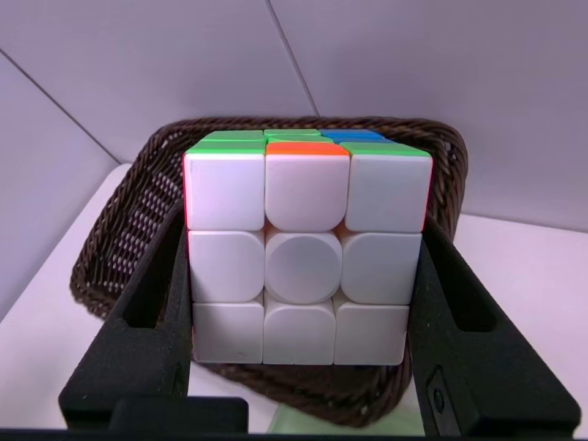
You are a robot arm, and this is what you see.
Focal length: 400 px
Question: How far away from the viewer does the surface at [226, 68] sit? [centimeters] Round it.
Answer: 32cm.

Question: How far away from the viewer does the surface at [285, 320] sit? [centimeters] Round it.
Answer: 11cm.

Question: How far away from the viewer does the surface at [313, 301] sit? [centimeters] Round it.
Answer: 11cm.

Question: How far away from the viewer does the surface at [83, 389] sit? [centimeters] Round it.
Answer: 6cm.

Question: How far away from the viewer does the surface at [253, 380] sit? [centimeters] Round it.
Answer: 22cm.

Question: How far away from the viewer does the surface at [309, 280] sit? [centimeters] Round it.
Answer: 10cm.

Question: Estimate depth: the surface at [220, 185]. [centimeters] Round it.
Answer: 10cm.

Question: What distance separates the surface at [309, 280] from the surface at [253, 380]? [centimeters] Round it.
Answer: 14cm.

